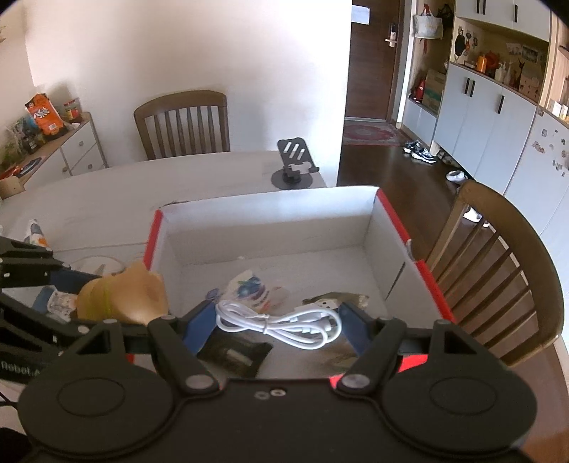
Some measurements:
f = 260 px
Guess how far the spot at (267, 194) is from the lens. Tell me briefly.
Estimated at 30.5 cm.
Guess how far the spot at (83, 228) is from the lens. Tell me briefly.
Estimated at 43.4 cm.
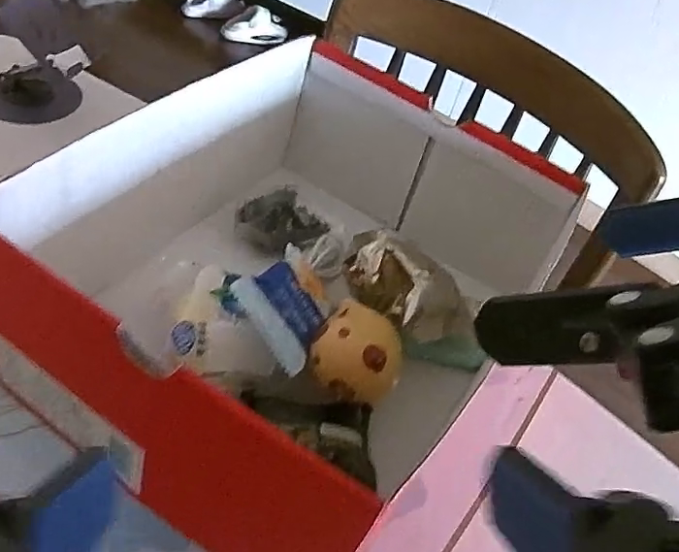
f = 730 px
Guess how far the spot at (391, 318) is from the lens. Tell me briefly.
Estimated at 40.7 cm.
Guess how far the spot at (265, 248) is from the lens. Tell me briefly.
Estimated at 46.2 cm.
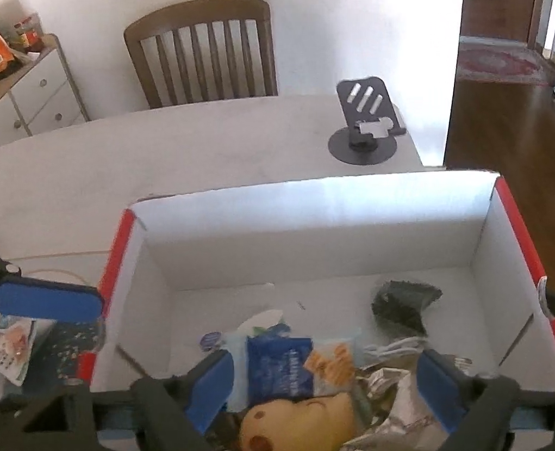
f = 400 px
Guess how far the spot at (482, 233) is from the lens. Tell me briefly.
Estimated at 29.6 cm.
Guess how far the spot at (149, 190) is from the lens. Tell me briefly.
Estimated at 48.0 cm.
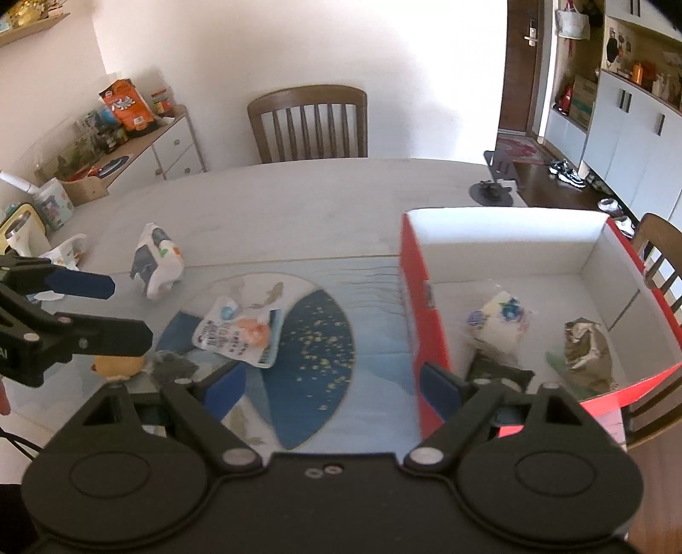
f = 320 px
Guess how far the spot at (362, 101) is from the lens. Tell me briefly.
Estimated at 97.8 cm.
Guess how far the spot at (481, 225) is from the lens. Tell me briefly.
Estimated at 30.6 cm.
